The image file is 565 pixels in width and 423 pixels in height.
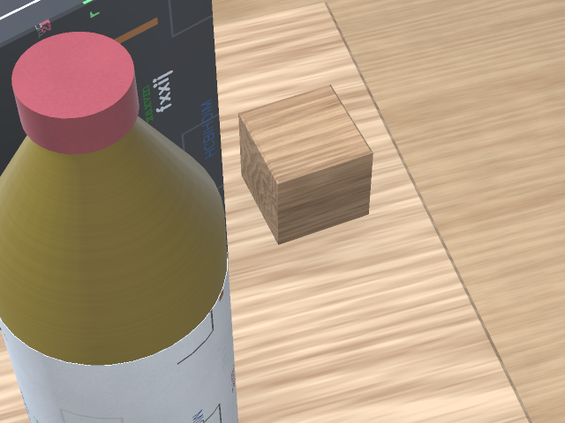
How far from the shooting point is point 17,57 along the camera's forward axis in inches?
14.83

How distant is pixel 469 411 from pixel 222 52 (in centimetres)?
21.4

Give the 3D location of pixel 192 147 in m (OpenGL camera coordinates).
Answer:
(-0.032, 0.023, -0.460)

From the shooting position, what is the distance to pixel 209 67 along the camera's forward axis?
17.21 inches

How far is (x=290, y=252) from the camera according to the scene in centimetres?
52.7

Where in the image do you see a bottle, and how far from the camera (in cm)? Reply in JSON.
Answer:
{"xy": [109, 252], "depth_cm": 33.5}

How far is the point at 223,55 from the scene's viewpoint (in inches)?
23.60

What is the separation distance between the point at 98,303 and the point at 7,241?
0.030 meters

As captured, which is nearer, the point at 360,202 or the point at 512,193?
the point at 360,202

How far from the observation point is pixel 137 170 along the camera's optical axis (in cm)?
33.3

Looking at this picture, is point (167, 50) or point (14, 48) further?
point (167, 50)

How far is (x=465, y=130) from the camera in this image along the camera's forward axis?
146.5cm

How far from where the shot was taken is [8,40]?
1.217 ft

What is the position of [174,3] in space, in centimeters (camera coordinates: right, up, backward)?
(-3.4, 6.5, -40.5)

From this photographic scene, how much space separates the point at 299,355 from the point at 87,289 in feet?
0.563

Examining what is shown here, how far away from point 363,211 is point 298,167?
0.046 m

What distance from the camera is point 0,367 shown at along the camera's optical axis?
49.3 centimetres

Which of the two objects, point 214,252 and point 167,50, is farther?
point 167,50
